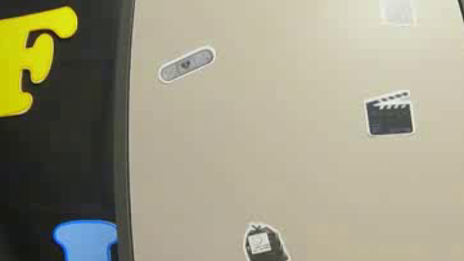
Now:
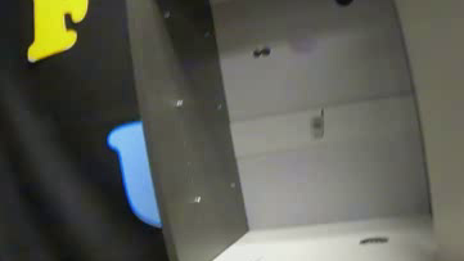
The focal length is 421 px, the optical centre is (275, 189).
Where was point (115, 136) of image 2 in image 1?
[63, 231]
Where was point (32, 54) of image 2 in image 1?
out of view
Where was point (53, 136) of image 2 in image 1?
out of view
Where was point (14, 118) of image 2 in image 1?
out of view
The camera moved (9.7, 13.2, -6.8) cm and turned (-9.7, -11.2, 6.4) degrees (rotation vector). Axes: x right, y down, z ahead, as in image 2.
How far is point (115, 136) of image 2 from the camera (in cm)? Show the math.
Match in image 1: (63, 231)
Lens distortion: too large to triangulate
Depth by eye ≈ 94.7 cm
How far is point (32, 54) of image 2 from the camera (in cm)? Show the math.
Match in image 1: out of view, so can't triangulate
Depth by eye ≈ 96.5 cm
